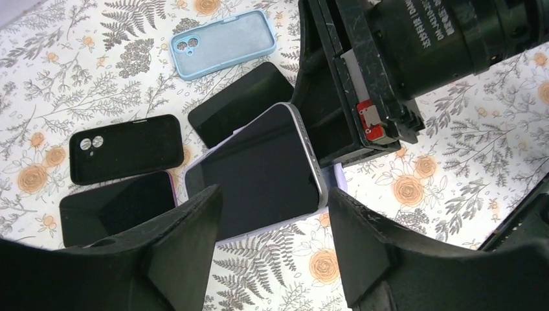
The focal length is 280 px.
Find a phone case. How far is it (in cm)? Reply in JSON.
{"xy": [233, 40], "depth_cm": 42.1}
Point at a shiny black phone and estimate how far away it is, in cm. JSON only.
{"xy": [103, 210], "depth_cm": 35.6}
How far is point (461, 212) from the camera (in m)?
0.358
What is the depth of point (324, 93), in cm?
16.8
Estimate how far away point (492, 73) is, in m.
0.404
